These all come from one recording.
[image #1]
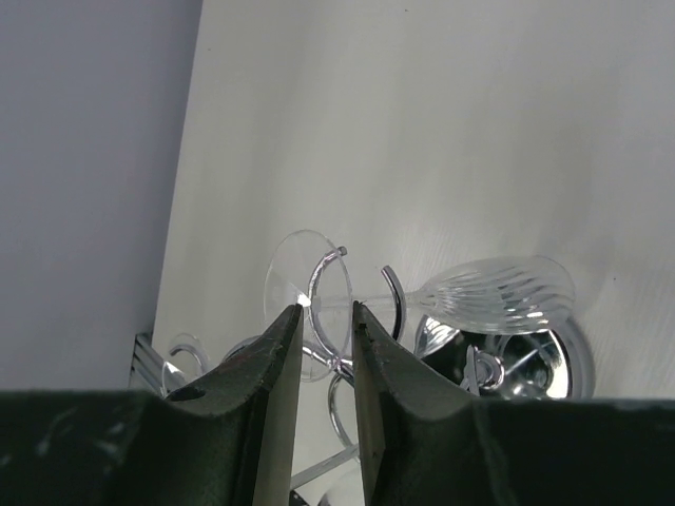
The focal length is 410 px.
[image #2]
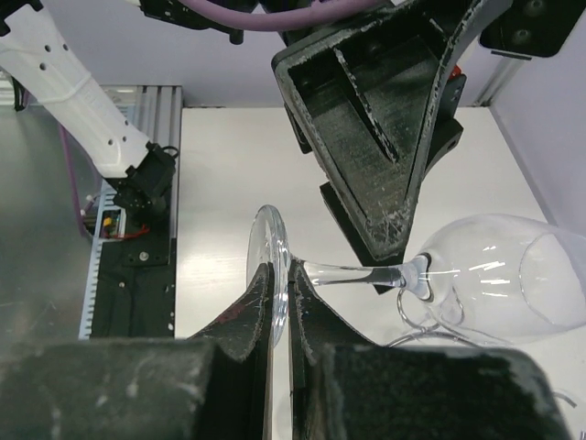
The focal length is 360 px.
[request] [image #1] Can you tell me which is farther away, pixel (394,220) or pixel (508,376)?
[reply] pixel (394,220)
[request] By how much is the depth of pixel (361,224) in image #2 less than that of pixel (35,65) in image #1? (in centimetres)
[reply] 45.9
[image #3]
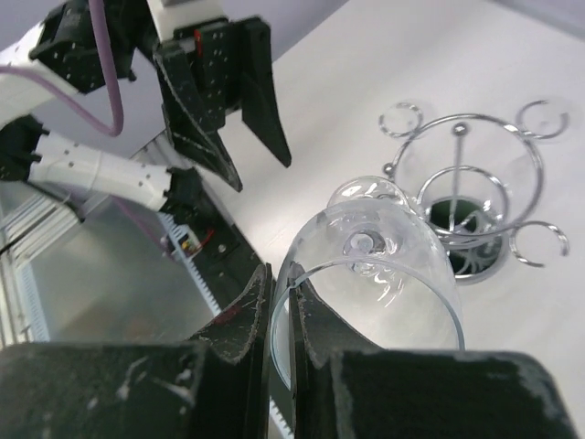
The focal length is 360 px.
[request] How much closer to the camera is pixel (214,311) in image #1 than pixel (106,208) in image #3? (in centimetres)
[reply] 21.9
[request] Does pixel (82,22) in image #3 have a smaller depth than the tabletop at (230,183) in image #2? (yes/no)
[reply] yes
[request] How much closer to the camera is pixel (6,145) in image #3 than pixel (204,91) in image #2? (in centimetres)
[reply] 30.5
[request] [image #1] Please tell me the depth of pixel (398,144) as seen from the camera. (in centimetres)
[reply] 42.1
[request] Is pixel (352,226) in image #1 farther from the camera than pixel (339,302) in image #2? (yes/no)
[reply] no
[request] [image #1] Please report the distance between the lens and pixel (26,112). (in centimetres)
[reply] 59.9
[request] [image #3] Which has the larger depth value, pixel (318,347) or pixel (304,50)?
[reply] pixel (304,50)
